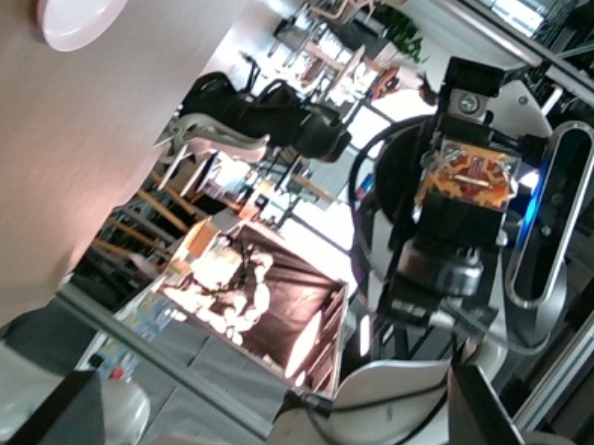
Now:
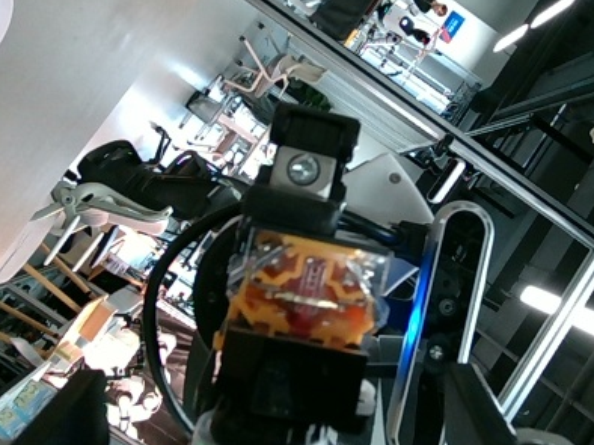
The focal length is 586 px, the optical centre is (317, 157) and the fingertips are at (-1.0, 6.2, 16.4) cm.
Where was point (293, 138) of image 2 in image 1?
[460, 82]
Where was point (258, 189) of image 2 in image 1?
[446, 116]
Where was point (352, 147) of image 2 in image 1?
[498, 87]
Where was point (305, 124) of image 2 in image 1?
[468, 73]
